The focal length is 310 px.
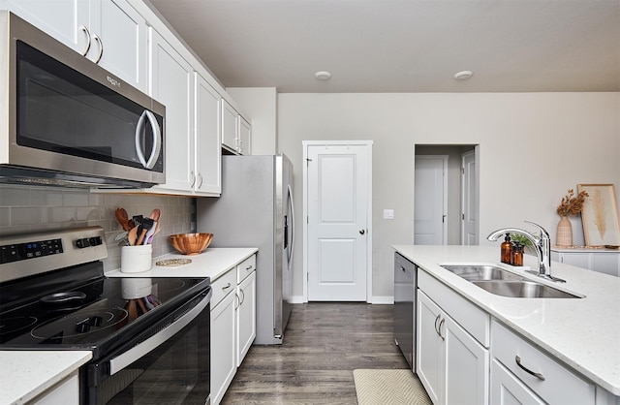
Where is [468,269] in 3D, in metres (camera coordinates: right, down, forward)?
(1.01, 0.43, 1.98)

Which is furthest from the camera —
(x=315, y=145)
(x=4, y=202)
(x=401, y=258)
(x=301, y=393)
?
(x=315, y=145)

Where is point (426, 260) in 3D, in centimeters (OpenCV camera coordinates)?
(80, 39, 213)

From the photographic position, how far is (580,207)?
388 cm

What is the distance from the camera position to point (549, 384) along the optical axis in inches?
34.7

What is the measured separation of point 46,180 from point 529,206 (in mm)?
4745

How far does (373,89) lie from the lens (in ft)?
12.7

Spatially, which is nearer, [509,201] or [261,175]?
[261,175]

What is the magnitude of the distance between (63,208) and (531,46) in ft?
12.1

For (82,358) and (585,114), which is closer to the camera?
(82,358)

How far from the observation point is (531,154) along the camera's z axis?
13.1 ft

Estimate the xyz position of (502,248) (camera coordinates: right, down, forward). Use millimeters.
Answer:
(1247, 298, 2023)

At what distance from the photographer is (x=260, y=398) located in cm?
202

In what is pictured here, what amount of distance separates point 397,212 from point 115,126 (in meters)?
3.36

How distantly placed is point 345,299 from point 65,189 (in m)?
3.22

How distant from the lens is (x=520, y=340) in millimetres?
1026

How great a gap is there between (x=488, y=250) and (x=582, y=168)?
2.60 meters

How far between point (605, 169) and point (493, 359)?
4284 millimetres

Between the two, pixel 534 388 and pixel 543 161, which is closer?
pixel 534 388

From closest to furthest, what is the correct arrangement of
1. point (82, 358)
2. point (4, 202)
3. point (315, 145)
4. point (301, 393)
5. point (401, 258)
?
1. point (82, 358)
2. point (4, 202)
3. point (301, 393)
4. point (401, 258)
5. point (315, 145)

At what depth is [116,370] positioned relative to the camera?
3.03 ft

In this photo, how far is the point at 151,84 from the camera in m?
1.63

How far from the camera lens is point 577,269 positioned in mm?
1830
